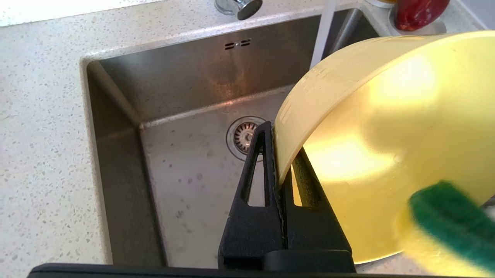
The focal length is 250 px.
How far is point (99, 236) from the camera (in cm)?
28.1
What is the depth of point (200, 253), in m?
0.47
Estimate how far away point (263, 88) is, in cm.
59.9
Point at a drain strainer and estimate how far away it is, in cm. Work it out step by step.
Location: (243, 126)
Edges: (232, 153), (251, 116)
Size in the image = sqrt((251 - 232)^2 + (153 - 116)^2) = 42 px
Actual size: about 10.0 cm
Distance from the camera = focal length * actual size / size in the image = 250 * 10.0 / 42 = 59.5 cm
